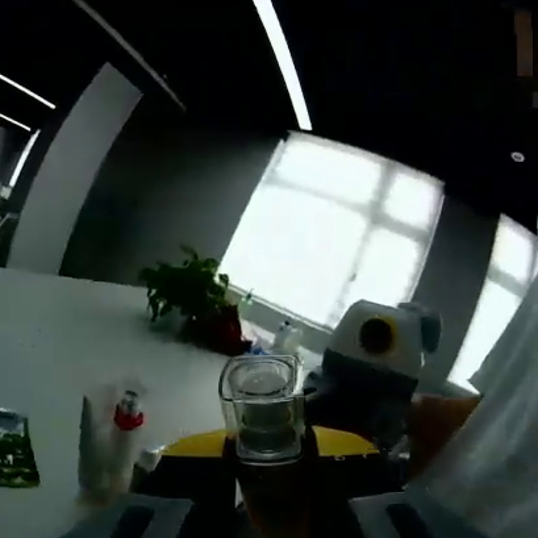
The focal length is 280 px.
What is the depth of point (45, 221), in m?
2.063
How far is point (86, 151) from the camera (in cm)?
213.7
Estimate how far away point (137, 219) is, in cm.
288.6
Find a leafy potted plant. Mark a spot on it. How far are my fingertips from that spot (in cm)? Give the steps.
Where the fingertips would meet: pixel (262, 410), depth ≈ 12.4 cm
Leafy potted plant: pixel (190, 288), depth ≈ 103.9 cm
Forward = object depth − fingertip depth = 103.9 − 12.4 = 91.5 cm
Right of the fingertips ≈ -29.4 cm
Down from the fingertips ≈ -10.4 cm
Total distance = √(forward² + right² + down²) = √(91.5² + (-29.4)² + (-10.4)²) = 96.7 cm
